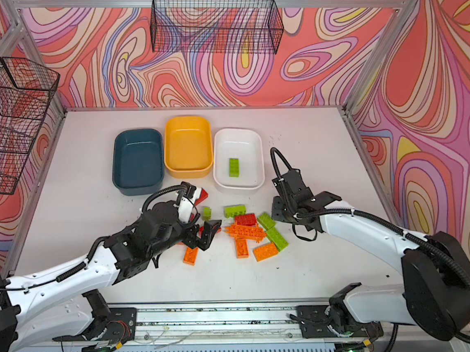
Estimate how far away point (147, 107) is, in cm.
128.4
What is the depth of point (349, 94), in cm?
124.9
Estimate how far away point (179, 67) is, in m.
1.151
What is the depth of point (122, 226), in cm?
63.6
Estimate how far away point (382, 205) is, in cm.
96.7
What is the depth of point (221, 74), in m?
1.178
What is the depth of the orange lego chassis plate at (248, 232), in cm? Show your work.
Endpoints: (228, 232), (267, 232)
Real size ~ 11.4 cm
Apparent size = 267 - 228 = 39 px
Focal length ~ 300 px
Depth = focal length * real size / apparent size = 300 * 11.4 / 39 = 87.7 cm
